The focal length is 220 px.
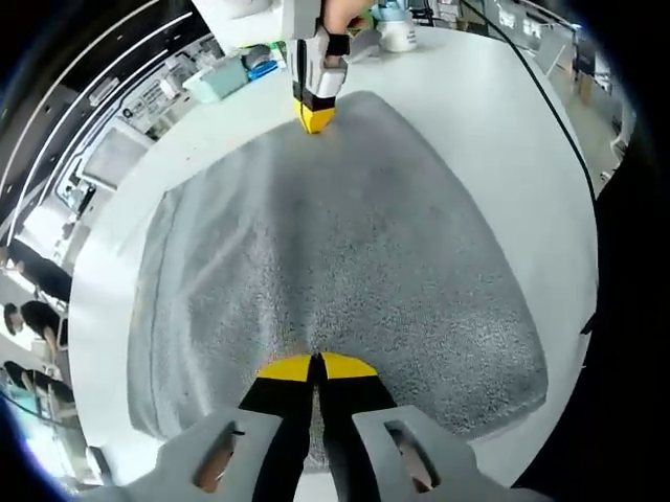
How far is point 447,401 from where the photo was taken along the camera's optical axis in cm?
8.5

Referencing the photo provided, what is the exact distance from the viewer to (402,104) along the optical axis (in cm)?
21.9

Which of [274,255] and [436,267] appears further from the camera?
[274,255]

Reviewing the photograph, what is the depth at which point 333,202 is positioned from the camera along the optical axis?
0.158 metres

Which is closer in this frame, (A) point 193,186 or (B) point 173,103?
(A) point 193,186

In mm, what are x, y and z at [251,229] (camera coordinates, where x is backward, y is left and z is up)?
(-171, 58, 20)

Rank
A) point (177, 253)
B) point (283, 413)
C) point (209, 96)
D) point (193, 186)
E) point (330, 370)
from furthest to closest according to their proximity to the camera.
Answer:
point (209, 96) > point (193, 186) > point (177, 253) > point (330, 370) > point (283, 413)

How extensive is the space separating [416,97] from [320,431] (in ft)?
1.149

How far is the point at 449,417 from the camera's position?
8.0 centimetres

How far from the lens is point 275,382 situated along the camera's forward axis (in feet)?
0.257

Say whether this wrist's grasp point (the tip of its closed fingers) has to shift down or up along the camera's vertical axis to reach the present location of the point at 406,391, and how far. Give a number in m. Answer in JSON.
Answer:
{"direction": "down", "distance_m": 0.020}

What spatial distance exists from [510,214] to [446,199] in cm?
5.8

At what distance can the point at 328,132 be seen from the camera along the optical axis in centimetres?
21.3

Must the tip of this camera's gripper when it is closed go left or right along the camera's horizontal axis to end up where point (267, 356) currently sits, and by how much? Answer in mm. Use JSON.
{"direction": "left", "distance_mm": 31}

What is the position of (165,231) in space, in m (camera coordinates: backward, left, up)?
(-0.231, 0.203, 0.029)

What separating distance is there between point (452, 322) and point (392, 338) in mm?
34

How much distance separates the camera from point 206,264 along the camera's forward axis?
0.169m

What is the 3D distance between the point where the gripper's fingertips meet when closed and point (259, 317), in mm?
41

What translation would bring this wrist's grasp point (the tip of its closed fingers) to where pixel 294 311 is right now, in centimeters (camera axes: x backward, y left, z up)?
(-0.3, 1.5, 1.7)

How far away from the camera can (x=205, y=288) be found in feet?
0.518

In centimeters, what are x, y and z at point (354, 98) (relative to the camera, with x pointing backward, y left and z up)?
(-23.7, -3.9, 20.4)

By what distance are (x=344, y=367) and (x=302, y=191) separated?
13.4cm

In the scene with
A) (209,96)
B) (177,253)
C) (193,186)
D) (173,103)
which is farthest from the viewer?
(173,103)

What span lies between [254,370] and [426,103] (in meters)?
0.325

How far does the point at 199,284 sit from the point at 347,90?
0.333m

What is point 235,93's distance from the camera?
510 millimetres

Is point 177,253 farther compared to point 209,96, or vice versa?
point 209,96
